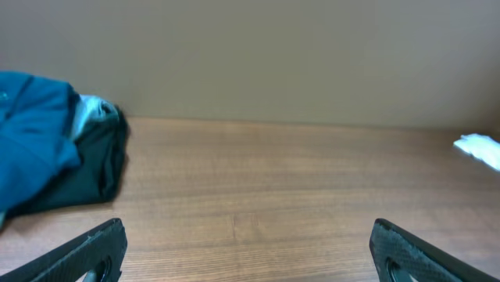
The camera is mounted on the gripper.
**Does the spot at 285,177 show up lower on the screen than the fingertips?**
No.

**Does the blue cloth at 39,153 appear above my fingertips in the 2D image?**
Yes.

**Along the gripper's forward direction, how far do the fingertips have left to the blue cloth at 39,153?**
225 millimetres.

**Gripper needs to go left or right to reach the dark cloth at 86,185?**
Left.

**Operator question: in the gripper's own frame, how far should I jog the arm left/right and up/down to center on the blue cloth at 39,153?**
Left 283 millimetres / down 90 millimetres.

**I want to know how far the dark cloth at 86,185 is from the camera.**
359 millimetres.

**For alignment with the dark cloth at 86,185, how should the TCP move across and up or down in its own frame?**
Left 233 millimetres / down 142 millimetres.

